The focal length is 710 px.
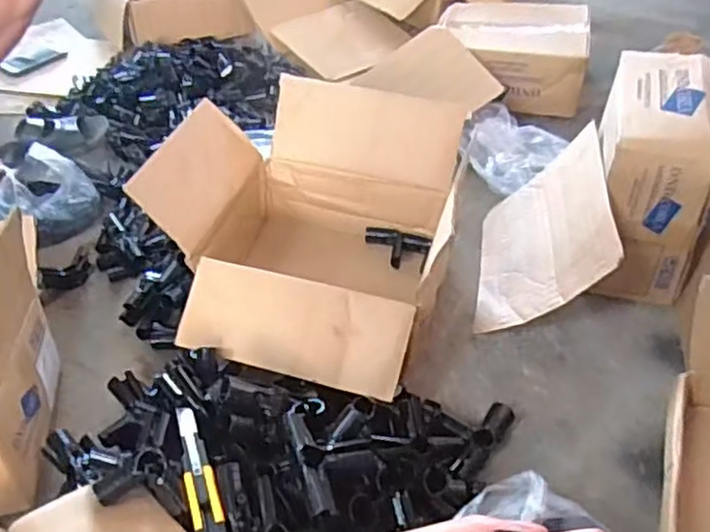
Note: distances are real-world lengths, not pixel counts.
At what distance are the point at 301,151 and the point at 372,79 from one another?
0.394 metres

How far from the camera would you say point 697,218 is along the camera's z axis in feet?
3.395

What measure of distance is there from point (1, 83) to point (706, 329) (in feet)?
5.208

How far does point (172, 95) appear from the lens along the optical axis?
5.167 ft

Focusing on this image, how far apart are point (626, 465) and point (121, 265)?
830 mm

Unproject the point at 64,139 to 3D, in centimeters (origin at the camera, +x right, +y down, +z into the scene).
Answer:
(-59.2, -25.8, 140.9)

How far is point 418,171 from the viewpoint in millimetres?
1191

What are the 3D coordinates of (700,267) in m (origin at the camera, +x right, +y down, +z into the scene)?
(0.527, 0.002, 1.111)

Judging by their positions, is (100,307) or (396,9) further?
(396,9)

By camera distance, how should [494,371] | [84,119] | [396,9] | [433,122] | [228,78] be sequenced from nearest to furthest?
[494,371] < [433,122] < [84,119] < [228,78] < [396,9]

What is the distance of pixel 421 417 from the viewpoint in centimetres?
93.7

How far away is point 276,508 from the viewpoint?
731 millimetres

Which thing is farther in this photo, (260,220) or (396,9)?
(396,9)

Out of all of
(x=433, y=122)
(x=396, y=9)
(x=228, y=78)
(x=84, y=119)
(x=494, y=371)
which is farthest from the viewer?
(x=396, y=9)

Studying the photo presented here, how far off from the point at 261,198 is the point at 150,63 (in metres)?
0.620

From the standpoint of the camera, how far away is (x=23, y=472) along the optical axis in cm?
80.7

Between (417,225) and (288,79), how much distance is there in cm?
33.1

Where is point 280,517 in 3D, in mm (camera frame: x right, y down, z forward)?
(-78, 261, 726)

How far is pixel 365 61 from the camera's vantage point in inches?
71.50

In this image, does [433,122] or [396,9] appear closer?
[433,122]

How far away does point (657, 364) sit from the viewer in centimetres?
106.7

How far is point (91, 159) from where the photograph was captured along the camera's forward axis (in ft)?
4.702

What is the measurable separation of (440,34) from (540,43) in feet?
0.758
